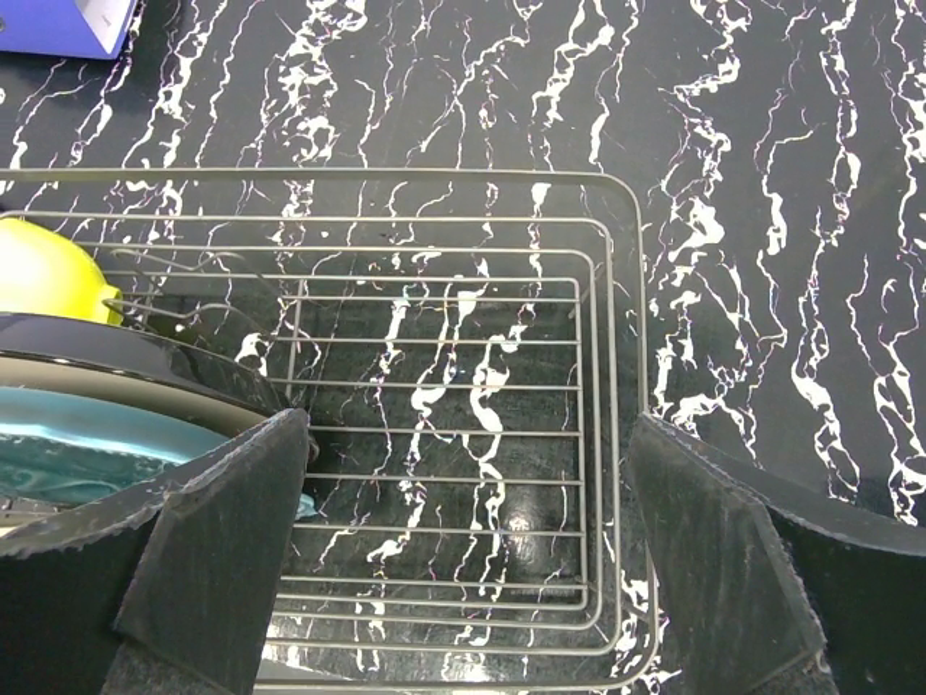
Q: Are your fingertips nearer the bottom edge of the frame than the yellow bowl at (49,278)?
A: Yes.
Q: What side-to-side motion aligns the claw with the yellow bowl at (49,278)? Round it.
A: For the yellow bowl at (49,278): 23 cm to the left.
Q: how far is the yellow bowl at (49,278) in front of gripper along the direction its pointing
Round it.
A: About 16 cm, forward only.
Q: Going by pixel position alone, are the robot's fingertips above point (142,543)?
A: Yes.
